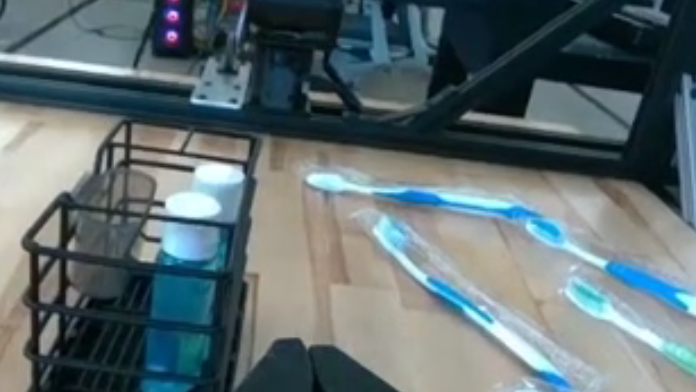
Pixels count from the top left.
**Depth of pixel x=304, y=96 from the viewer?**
28.1 inches.

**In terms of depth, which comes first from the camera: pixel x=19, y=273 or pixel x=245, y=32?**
Pixel x=19, y=273.

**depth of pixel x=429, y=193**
23.8 inches.

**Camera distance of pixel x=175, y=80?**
30.5 inches.

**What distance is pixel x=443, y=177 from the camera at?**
26.5 inches.

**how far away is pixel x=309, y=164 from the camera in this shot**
25.6 inches.

